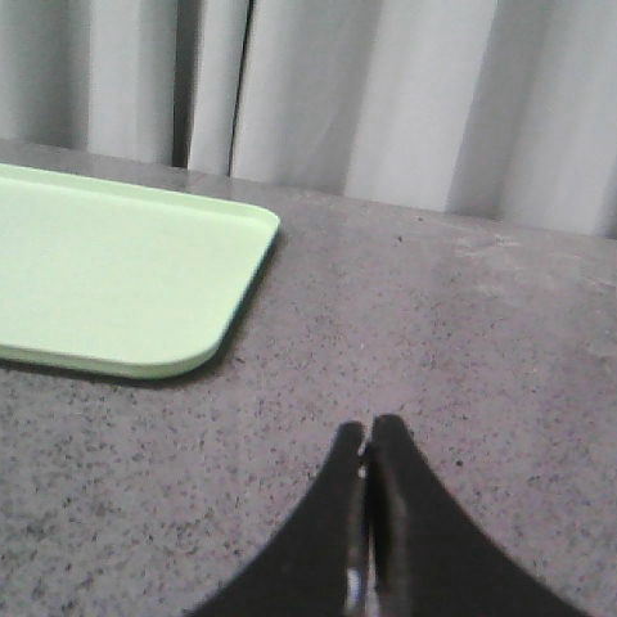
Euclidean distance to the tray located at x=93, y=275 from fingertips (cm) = 33.0
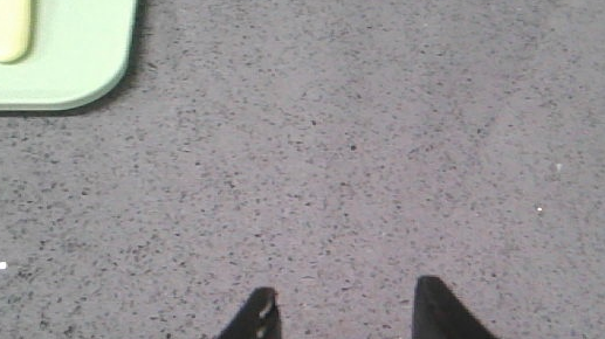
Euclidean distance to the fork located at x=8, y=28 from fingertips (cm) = 31.3
